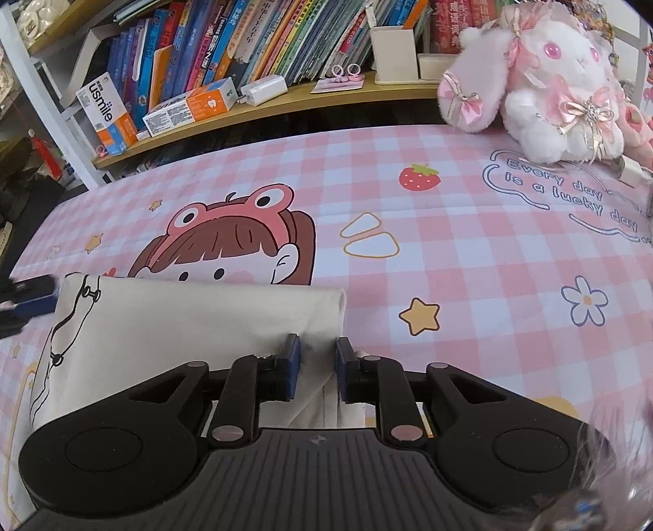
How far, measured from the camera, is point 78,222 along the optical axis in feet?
1.29

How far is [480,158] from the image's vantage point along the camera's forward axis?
0.26 metres

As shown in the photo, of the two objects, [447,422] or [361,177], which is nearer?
[447,422]

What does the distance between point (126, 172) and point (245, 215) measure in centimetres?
40.3

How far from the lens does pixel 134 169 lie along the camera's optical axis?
1.639ft

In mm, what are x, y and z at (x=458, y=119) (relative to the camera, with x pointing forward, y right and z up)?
(277, 157, 165)

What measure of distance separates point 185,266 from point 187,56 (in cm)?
34.3

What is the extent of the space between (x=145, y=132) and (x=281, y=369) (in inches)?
18.92

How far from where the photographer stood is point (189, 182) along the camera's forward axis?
1.140 ft

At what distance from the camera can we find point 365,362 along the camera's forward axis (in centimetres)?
9.7

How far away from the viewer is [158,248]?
28.1cm

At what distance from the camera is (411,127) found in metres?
0.31

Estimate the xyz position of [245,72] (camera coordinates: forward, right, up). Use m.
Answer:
(0.373, -0.104, 0.293)

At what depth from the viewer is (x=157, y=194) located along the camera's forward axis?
0.35 metres

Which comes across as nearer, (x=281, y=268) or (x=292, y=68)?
(x=281, y=268)

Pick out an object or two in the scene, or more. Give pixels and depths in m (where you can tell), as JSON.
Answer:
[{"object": "pink checked tablecloth", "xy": [469, 253], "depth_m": 0.196}, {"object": "frog hat", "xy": [266, 215], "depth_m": 0.269}, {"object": "wooden bookshelf", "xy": [265, 110], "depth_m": 0.353}, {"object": "cream folded cloth", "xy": [196, 326]}]

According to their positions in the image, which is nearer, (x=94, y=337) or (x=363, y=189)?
(x=94, y=337)

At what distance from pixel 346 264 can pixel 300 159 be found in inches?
6.30
